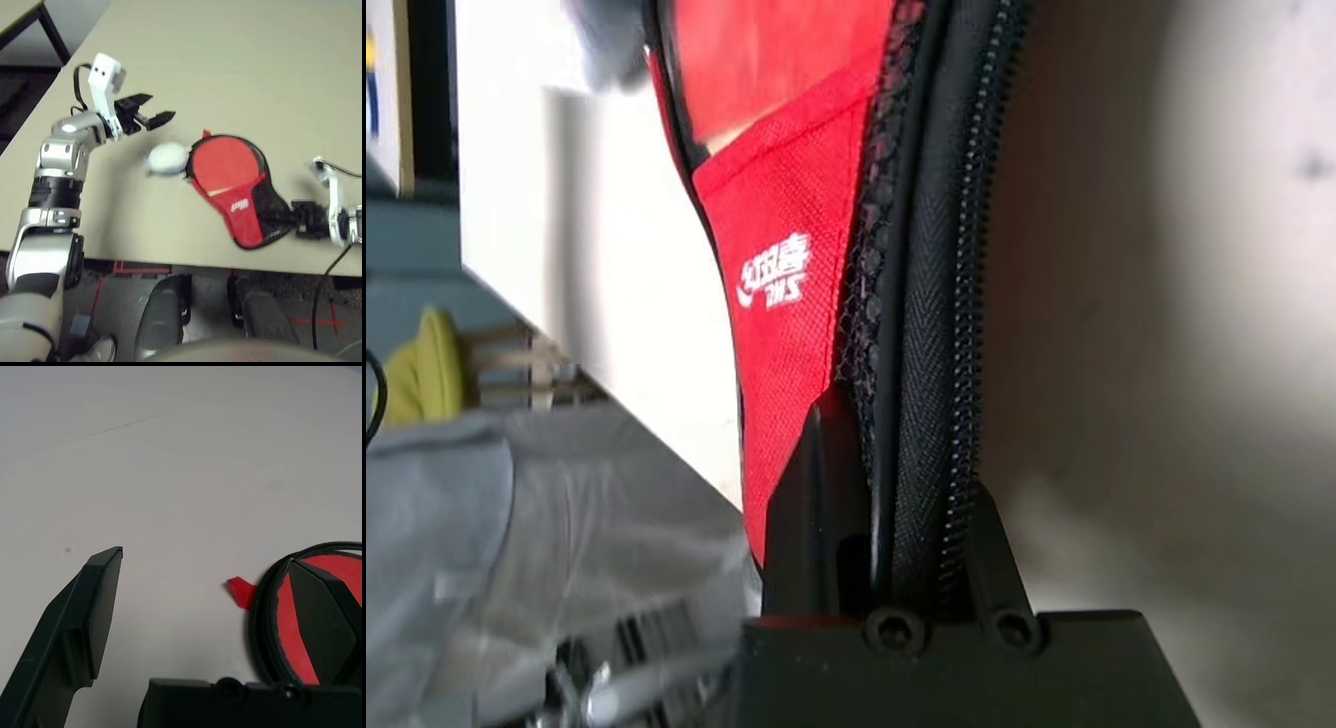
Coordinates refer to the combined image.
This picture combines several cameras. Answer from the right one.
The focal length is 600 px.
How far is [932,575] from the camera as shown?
86 mm

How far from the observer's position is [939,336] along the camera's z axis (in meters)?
0.09

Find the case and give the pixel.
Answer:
[798, 258]

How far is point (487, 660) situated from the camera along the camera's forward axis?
56.2cm
